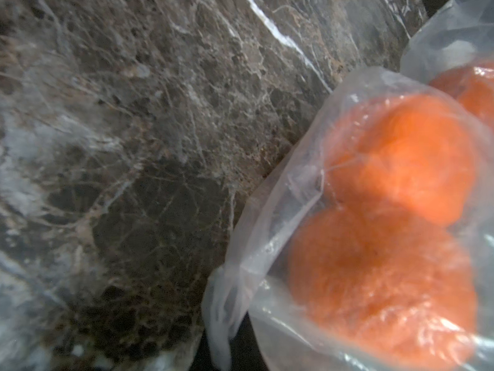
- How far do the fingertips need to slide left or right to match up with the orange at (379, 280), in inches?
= right by 2.3
